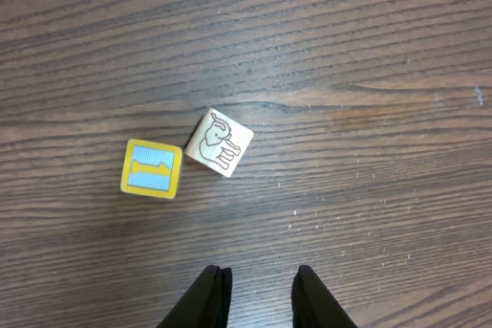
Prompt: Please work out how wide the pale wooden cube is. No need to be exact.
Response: 3 centimetres.

